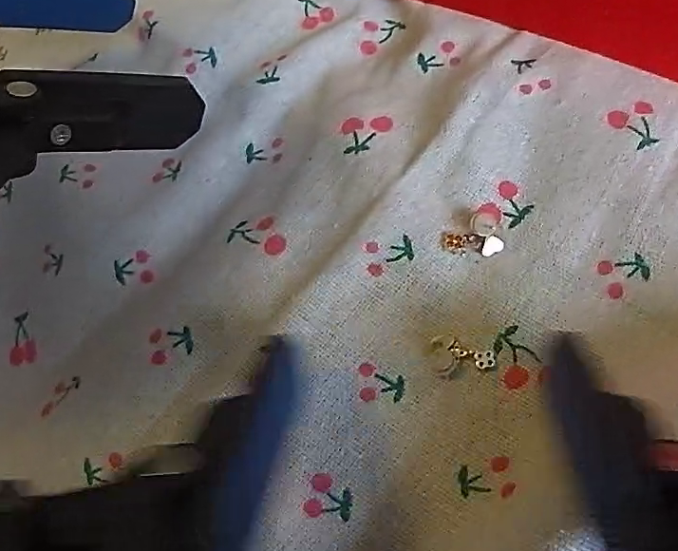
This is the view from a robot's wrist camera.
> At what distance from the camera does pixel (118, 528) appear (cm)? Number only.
7.5
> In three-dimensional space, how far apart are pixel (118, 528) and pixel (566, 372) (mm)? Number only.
82
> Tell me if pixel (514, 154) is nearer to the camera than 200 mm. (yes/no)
Yes
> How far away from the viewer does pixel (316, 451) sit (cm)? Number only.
13.0
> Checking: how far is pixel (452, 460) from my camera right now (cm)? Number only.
12.3
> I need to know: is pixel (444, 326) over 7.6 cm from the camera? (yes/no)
Yes
